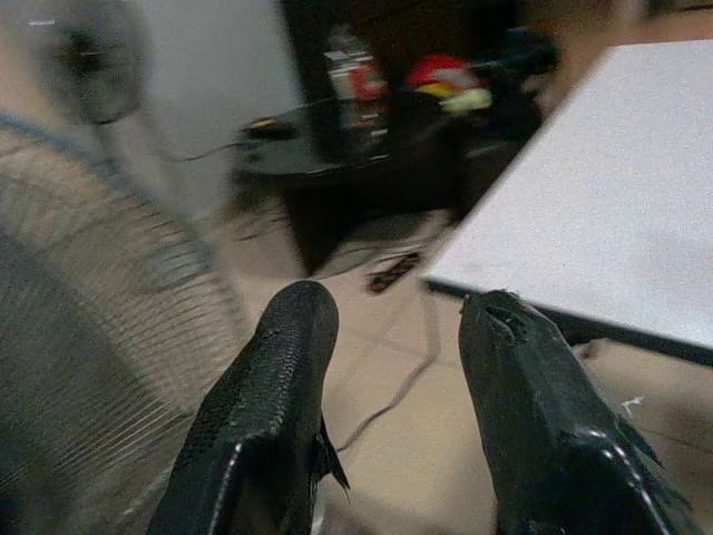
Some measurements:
The point at (555, 344) or the point at (521, 226), which one's closer?
Answer: The point at (555, 344).
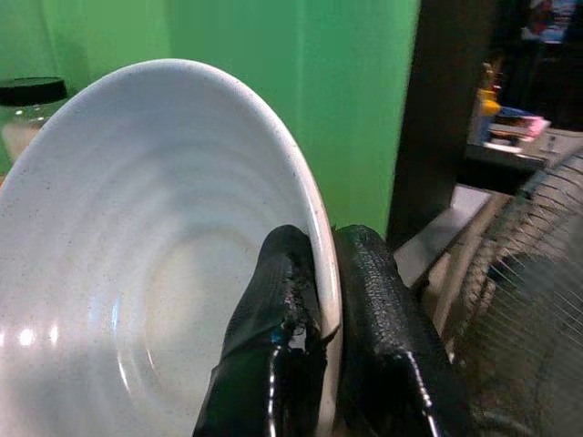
The point at (173, 321) or the point at (284, 290), which one's closer?
Answer: The point at (284, 290).
